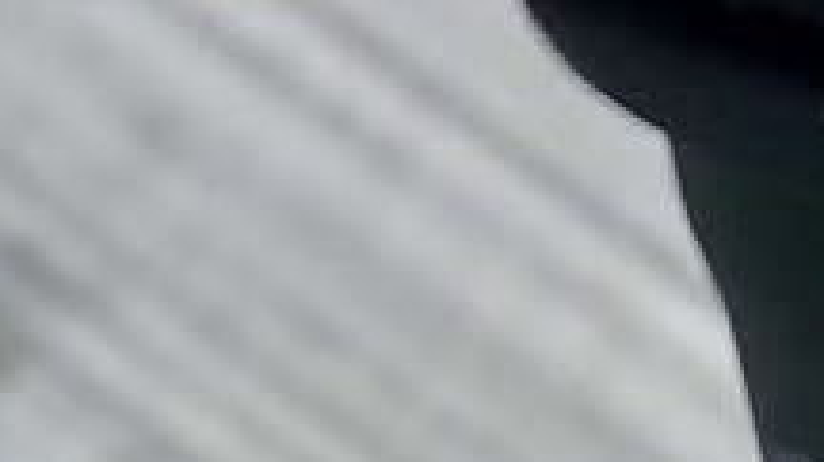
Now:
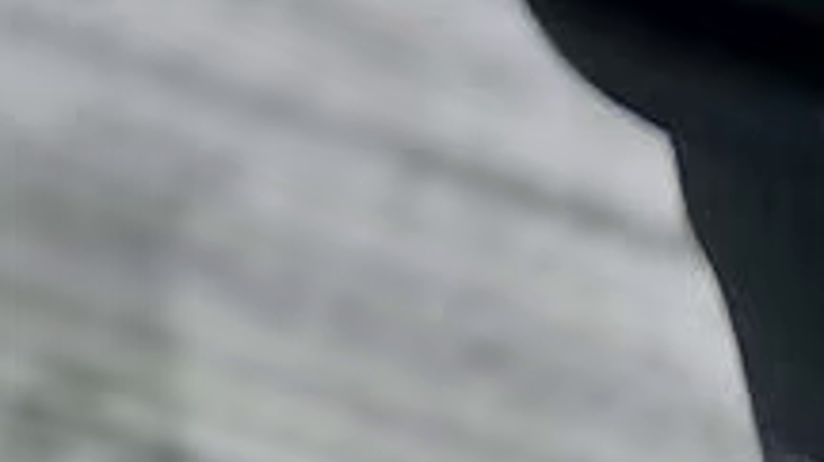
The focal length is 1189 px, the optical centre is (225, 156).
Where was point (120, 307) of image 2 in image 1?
out of view
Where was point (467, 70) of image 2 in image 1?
out of view
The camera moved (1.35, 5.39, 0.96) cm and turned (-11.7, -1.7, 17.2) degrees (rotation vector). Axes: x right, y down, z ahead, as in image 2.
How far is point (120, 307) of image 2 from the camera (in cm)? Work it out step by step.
In image 1: out of view, so can't triangulate
Depth by eye ≈ 21.2 cm
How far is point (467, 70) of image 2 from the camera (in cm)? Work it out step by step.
In image 1: out of view, so can't triangulate
Depth by eye ≈ 24.1 cm
